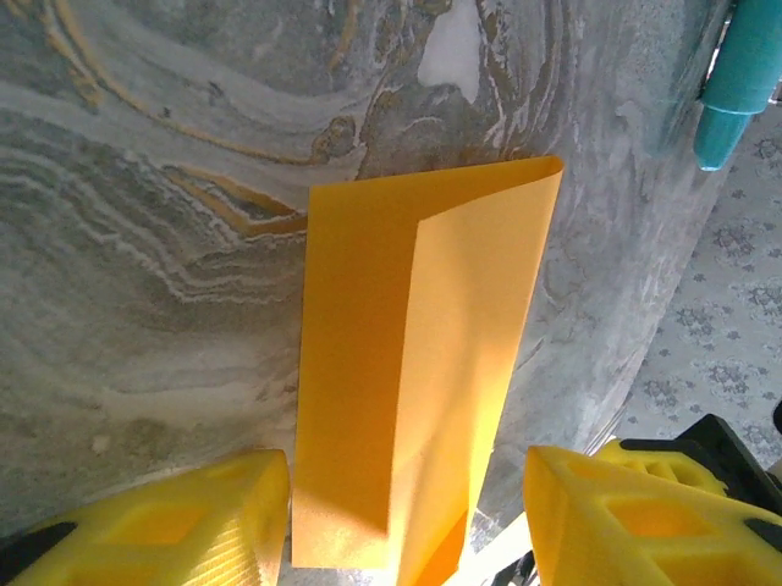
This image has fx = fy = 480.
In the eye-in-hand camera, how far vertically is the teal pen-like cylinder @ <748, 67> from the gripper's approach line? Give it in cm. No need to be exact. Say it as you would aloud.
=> up by seven centimetres
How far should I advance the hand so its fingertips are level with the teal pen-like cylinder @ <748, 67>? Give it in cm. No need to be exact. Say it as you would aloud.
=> twenty-one centimetres
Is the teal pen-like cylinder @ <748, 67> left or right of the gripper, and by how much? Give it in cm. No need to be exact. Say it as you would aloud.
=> right by eighteen centimetres
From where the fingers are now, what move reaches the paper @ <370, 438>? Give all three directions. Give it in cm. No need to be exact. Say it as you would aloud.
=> left by one centimetre, up by zero centimetres, forward by one centimetre
